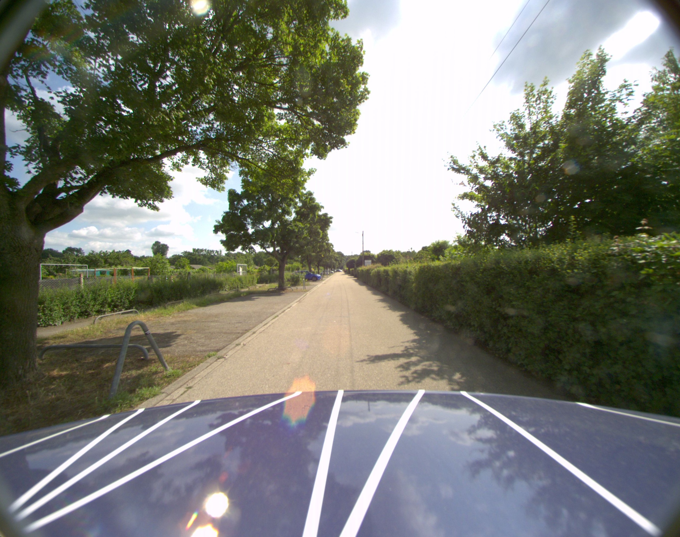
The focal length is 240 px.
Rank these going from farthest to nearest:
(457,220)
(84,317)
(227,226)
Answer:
(227,226) > (84,317) > (457,220)

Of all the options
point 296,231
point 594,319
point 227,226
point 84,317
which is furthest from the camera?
point 227,226

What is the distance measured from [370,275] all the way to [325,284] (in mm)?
6474

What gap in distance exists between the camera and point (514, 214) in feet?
17.1

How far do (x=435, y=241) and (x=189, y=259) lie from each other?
5133 centimetres

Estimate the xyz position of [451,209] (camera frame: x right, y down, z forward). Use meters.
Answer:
(2.91, -1.62, 6.30)

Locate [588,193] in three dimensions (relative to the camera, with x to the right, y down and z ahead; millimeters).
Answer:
(5326, -1675, 5141)

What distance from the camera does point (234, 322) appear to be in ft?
25.9

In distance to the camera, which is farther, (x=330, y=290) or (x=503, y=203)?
(x=330, y=290)

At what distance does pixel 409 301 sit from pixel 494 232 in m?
4.55

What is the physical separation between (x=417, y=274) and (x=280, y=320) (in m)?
4.99

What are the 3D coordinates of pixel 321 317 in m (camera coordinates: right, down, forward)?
(-0.70, 1.64, 8.47)

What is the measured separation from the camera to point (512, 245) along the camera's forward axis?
5.27 m

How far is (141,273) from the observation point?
31184 millimetres

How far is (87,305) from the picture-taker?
8.58 metres

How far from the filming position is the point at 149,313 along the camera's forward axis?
9136 millimetres

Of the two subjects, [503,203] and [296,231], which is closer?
[503,203]

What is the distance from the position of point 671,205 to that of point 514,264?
4438 mm

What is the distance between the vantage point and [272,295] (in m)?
15.8

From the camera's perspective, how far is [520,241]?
599 cm

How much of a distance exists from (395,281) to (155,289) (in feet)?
39.3

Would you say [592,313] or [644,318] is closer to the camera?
[644,318]

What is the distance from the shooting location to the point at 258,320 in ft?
26.8
